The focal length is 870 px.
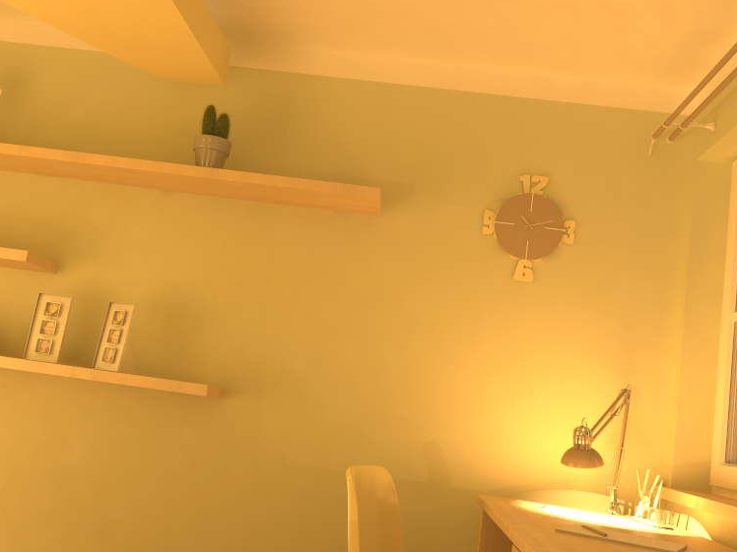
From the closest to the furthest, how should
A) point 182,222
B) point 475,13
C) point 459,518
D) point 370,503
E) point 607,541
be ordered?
point 607,541 < point 370,503 < point 475,13 < point 459,518 < point 182,222

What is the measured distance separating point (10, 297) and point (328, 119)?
149 cm

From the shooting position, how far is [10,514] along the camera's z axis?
11.1ft

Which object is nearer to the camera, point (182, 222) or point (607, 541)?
point (607, 541)

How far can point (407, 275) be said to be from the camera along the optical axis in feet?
11.4

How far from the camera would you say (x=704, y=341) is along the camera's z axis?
10.9ft

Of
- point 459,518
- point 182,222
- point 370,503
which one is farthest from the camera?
point 182,222

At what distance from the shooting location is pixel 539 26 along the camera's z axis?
3147mm

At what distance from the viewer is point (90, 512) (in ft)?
11.0

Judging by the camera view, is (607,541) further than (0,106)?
No

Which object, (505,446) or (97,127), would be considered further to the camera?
(97,127)

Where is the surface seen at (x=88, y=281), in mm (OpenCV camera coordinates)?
(-1135, 24, 3510)

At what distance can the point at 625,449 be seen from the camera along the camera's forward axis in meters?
3.34

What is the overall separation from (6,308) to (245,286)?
0.98 meters

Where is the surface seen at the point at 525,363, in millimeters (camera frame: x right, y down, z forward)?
(607, 339, 3399)

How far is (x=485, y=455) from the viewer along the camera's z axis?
335 cm

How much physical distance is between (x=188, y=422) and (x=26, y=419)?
65 centimetres

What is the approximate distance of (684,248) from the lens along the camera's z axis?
345 cm

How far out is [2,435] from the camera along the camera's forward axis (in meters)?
3.42

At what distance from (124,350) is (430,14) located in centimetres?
167

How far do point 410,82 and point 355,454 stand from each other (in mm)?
1519

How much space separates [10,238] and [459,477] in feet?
6.72

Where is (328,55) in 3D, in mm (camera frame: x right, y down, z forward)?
(-166, -919, 3628)
